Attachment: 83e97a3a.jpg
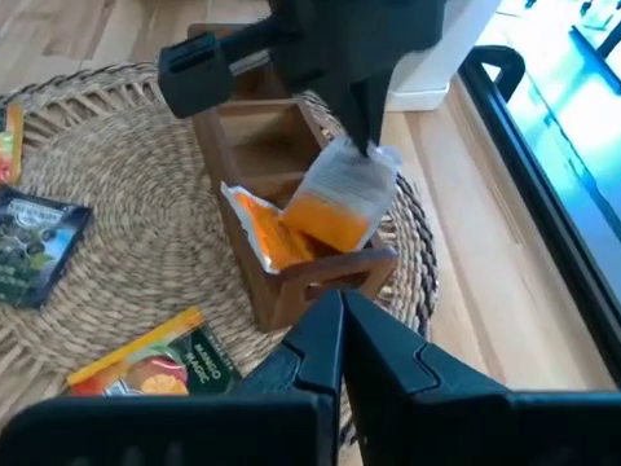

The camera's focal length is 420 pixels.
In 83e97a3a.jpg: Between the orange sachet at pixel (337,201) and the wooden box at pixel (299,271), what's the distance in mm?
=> 54
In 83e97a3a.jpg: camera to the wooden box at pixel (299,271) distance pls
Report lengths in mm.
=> 228
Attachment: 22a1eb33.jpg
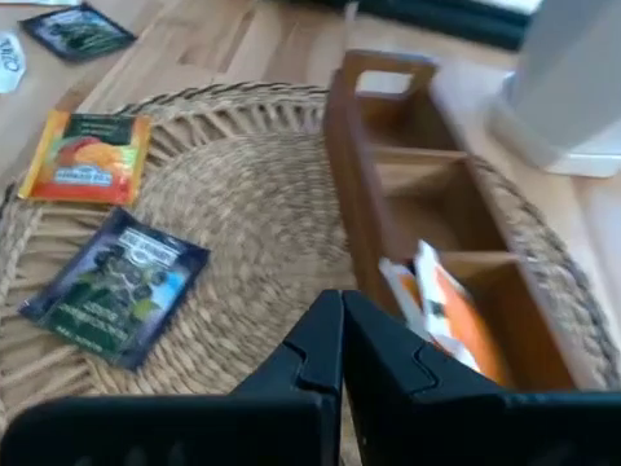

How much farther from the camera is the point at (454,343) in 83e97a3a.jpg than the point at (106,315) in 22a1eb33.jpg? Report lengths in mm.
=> 80
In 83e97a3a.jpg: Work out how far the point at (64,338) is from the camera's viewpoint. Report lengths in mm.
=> 229
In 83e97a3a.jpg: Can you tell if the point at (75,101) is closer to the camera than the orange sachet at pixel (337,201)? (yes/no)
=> No
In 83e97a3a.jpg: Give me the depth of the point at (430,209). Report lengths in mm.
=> 359
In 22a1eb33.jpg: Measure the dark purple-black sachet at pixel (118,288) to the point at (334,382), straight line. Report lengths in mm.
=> 179
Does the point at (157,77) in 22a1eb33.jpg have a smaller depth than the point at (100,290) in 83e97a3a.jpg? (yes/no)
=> No
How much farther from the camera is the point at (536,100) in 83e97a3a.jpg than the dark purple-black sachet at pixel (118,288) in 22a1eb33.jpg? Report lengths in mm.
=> 2145
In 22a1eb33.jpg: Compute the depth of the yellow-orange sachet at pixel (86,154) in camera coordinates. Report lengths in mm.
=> 262
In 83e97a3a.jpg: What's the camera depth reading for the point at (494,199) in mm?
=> 385
